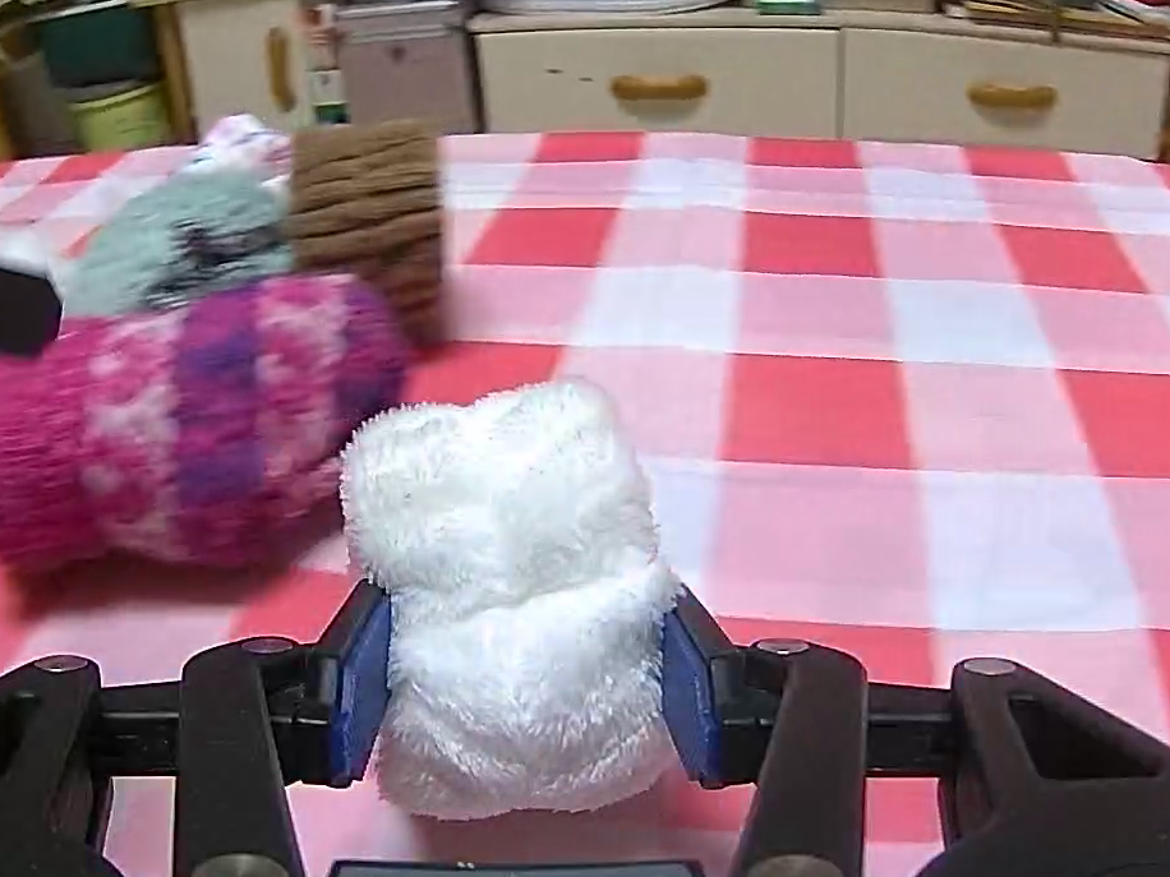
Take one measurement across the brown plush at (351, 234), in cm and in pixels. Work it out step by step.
Physical span ~ 4.9 cm
Edge pixels: (286, 235), (442, 233)
Apparent span = sqrt((442 - 286)**2 + (235 - 233)**2) = 156 px
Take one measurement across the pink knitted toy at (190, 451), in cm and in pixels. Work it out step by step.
Physical span ~ 6.5 cm
Edge pixels: (160, 313), (215, 565)
Apparent span = sqrt((215 - 160)**2 + (565 - 313)**2) = 258 px
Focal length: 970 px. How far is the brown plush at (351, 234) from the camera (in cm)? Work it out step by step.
Distance from the camera = focal length * physical span / apparent span = 970 * 4.9 / 156 = 30.5 cm
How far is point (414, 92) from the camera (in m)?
1.43
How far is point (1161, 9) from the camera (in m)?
1.17
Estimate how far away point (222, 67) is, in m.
1.51
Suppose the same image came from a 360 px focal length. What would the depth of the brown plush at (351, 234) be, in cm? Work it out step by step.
Distance from the camera = focal length * physical span / apparent span = 360 * 4.9 / 156 = 11.3 cm
